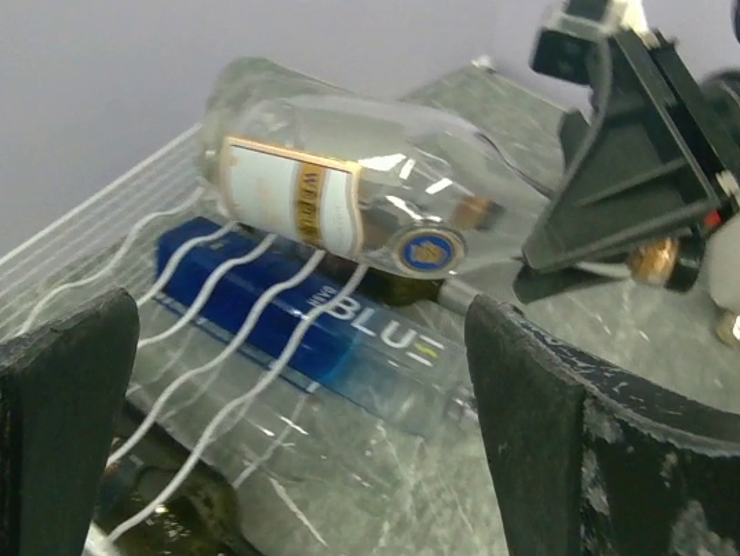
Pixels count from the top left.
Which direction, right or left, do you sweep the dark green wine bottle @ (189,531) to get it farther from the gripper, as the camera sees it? left
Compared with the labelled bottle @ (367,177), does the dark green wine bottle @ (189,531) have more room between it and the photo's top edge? yes
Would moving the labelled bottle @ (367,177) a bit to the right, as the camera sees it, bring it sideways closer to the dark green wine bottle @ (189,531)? no
